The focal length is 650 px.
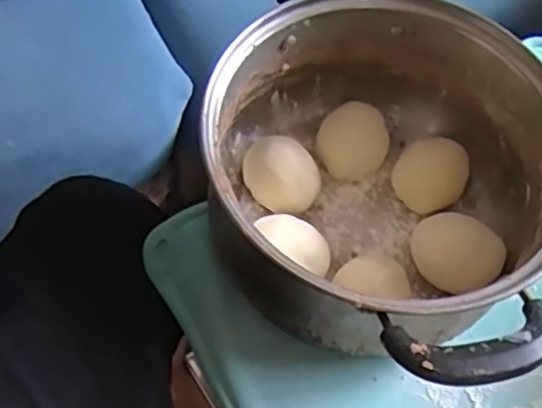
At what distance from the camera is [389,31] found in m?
0.518

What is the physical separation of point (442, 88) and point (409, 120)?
0.182ft

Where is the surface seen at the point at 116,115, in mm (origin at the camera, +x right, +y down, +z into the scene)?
(-169, -97, 704)

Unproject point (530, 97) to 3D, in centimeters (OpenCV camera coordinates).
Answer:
(18.8, -7.7, 47.1)

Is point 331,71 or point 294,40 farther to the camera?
point 331,71

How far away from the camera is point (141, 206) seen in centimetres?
53.6

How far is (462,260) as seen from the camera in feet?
1.681

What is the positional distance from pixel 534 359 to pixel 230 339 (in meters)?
0.225

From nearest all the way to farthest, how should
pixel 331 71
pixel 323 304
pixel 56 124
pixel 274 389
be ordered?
1. pixel 323 304
2. pixel 274 389
3. pixel 331 71
4. pixel 56 124

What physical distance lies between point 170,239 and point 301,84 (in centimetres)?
18.0

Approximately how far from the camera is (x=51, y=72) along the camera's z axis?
27.33 inches

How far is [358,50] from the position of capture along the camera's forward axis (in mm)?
532

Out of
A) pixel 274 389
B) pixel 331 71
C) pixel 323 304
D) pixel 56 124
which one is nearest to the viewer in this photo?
pixel 323 304

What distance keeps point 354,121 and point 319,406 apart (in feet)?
0.786

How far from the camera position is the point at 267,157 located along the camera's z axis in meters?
0.529

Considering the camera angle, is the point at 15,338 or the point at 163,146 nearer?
the point at 15,338

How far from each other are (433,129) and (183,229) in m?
0.252

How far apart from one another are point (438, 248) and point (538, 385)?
0.129 meters

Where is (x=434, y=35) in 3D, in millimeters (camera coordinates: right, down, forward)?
(126, -130, 503)

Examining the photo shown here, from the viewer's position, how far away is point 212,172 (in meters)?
0.403

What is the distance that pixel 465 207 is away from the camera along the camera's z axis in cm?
57.5

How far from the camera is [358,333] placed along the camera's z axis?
0.440m

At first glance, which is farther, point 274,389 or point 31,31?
point 31,31
